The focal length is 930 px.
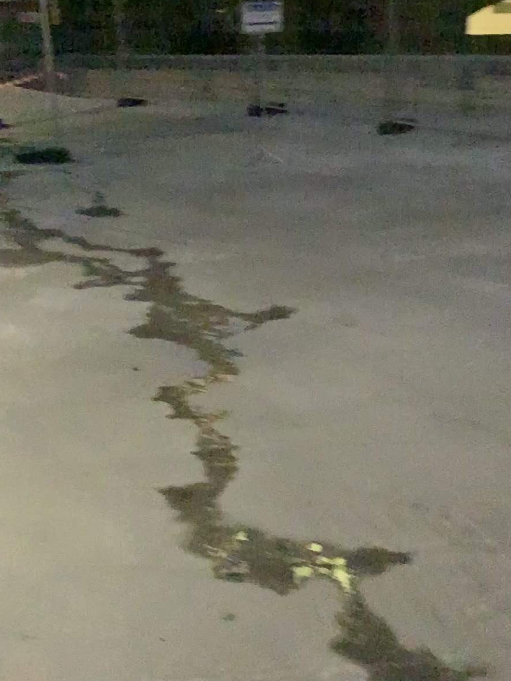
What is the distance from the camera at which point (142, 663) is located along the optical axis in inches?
88.3

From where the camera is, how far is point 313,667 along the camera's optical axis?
2.23 m

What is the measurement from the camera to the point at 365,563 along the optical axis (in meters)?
2.70

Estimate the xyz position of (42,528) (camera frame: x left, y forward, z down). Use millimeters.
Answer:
(676, 2889, 596)

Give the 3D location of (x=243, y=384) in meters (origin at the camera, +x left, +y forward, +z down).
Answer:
(0.06, 4.11, 0.20)

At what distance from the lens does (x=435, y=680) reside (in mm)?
2180

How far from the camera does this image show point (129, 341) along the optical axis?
15.6 feet

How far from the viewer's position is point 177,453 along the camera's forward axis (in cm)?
342

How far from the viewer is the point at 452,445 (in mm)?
3487

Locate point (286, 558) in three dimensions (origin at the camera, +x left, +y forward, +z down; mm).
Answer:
(-93, 2721, 647)

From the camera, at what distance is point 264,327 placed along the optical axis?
4987mm

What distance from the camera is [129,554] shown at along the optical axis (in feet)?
9.00
